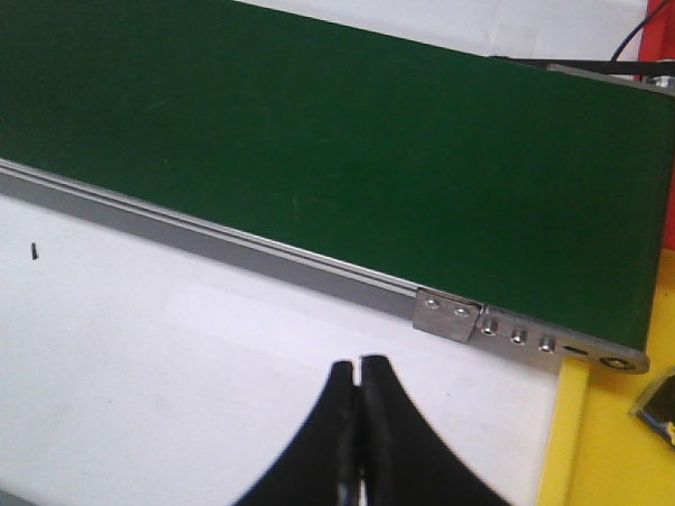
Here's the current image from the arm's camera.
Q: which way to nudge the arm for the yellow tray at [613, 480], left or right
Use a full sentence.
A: Relative to the gripper, the yellow tray at [613, 480] is on the right.
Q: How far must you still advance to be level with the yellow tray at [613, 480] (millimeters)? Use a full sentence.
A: The gripper's remaining advance to be level with the yellow tray at [613, 480] is 142 millimeters.
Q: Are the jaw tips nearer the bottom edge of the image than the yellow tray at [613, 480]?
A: No.
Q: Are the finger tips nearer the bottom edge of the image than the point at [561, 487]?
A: No.
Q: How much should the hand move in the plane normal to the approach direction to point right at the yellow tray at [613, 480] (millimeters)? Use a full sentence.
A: To line the gripper up with the yellow tray at [613, 480] in its own frame, it should move 136 millimeters right and 151 millimeters down.
